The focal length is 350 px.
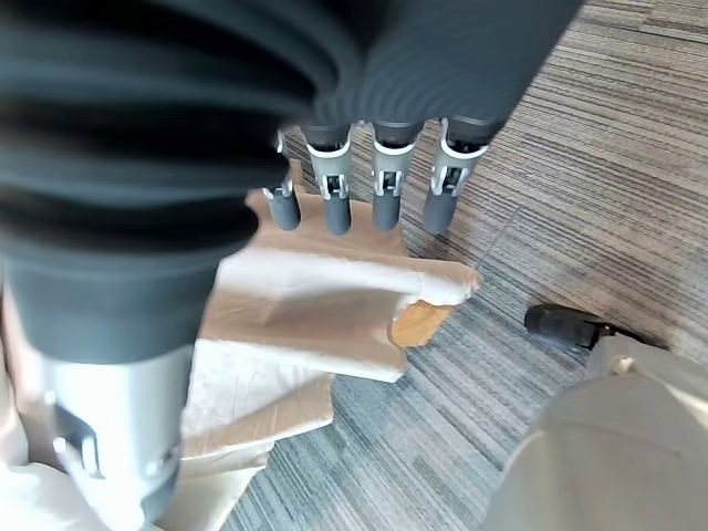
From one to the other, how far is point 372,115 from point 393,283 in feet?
1.29

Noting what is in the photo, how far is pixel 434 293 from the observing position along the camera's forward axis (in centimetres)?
48.3

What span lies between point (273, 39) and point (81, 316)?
5.6cm

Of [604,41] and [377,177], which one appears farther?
[604,41]

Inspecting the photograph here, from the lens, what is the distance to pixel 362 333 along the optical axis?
0.48 m

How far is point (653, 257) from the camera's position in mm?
520

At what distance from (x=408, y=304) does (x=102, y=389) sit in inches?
17.77

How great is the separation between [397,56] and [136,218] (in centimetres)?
5.3

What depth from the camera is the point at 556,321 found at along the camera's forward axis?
54.6 centimetres

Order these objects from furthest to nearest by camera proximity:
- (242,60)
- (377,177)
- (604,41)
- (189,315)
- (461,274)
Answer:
(604,41) > (461,274) > (377,177) > (189,315) > (242,60)

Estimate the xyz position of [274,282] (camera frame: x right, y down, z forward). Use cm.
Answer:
(-7.2, 0.0, 40.0)

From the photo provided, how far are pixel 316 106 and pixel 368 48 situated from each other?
1.4cm

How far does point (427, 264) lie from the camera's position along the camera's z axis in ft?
1.56

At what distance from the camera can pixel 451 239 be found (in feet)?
2.24

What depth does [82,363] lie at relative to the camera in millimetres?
68

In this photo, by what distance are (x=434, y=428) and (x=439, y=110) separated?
0.67 metres

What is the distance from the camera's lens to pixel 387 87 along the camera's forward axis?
0.224 ft

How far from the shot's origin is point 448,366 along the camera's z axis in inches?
25.57

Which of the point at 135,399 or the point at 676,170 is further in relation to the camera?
the point at 676,170

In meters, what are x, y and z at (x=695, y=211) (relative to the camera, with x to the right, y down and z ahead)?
(0.520, -0.103, 0.502)

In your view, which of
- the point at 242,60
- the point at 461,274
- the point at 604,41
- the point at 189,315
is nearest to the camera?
the point at 242,60

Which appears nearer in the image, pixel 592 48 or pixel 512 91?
pixel 512 91

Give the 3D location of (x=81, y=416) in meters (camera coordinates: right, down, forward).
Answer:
(-0.054, 0.028, 0.074)
